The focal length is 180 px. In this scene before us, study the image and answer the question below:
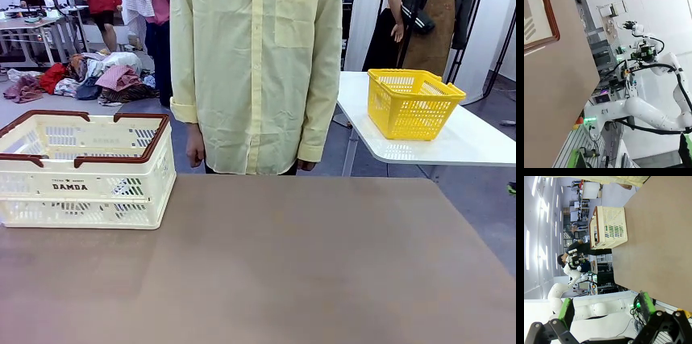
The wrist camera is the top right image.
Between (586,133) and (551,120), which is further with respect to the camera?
(586,133)

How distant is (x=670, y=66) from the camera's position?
1063 millimetres

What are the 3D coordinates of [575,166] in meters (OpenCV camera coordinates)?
(-0.025, 0.061, 0.121)

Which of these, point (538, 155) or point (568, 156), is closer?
point (538, 155)

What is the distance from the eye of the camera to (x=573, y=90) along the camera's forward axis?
79.6 cm

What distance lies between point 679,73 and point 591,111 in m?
0.59

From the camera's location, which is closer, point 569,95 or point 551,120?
point 551,120

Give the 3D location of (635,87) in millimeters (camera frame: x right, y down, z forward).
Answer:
(492, 63, 3141)

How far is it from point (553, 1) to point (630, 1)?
3.74 metres

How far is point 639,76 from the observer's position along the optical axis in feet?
11.54

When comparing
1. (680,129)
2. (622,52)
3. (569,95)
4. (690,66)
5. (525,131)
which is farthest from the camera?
(690,66)

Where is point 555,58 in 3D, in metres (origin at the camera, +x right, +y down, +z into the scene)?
(-0.213, -0.104, 0.702)

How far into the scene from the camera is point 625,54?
9.629 ft

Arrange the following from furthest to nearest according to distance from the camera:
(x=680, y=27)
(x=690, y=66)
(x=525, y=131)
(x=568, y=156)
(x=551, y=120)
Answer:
(x=690, y=66) > (x=680, y=27) > (x=568, y=156) > (x=551, y=120) > (x=525, y=131)

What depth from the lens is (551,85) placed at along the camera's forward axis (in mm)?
633

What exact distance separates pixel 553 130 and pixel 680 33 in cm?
428.2

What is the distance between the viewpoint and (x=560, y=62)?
0.74m

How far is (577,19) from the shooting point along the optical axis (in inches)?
40.74

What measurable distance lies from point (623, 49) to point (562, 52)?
2.49 m

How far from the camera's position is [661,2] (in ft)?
12.65

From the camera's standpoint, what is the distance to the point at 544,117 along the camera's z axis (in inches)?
21.45

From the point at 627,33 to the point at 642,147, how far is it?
272.8 centimetres

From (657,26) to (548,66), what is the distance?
4049 mm
